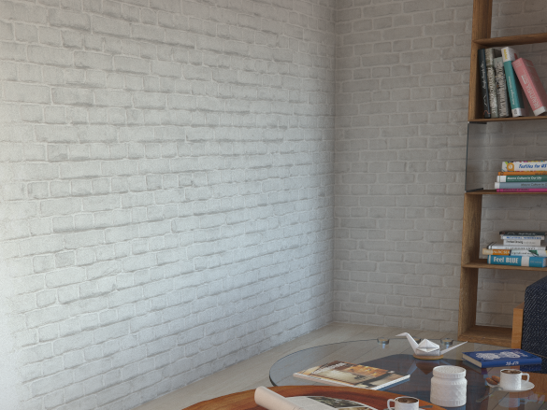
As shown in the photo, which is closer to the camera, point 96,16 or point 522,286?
point 96,16

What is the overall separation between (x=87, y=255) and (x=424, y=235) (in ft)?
8.66

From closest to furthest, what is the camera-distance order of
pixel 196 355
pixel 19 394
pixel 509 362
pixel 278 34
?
pixel 509 362, pixel 19 394, pixel 196 355, pixel 278 34

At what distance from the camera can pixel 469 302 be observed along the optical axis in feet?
16.8

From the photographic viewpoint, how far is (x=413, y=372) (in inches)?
115

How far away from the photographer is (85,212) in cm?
354

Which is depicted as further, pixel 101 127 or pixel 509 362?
pixel 101 127

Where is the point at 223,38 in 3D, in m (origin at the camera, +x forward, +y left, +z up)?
(4.50, 0.27, 0.85)

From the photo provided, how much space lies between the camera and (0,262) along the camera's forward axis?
10.2 feet

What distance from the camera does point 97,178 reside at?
3612 millimetres

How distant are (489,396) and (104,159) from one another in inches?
77.0

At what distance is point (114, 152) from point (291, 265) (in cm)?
183

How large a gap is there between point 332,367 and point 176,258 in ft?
4.65

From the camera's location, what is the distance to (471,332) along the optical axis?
506 centimetres

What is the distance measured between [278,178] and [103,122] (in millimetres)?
1618

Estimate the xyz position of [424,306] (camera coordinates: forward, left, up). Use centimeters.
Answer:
(550, -101, -68)

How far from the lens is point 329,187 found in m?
5.69

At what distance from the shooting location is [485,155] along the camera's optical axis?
5275 mm

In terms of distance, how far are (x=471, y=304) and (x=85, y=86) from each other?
111 inches

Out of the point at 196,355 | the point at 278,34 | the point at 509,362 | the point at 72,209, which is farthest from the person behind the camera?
the point at 278,34

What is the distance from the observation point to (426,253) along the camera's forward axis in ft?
18.0

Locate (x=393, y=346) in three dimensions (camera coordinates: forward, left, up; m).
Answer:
(3.30, -0.49, -0.57)

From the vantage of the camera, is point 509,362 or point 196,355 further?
point 196,355
